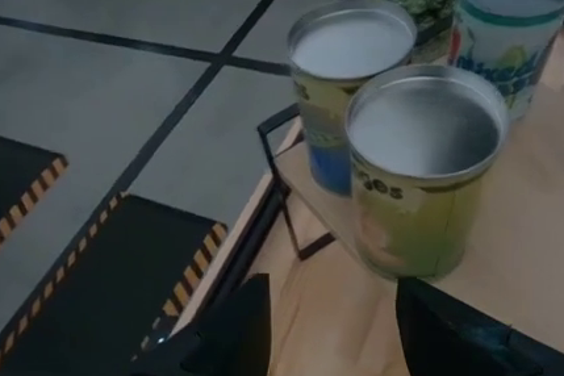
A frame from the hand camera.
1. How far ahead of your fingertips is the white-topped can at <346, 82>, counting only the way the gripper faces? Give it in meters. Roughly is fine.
0.12 meters
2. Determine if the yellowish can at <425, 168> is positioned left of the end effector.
No
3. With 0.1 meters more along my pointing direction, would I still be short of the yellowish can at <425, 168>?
No
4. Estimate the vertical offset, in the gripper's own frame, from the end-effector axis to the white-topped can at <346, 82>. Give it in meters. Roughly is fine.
0.05 meters up
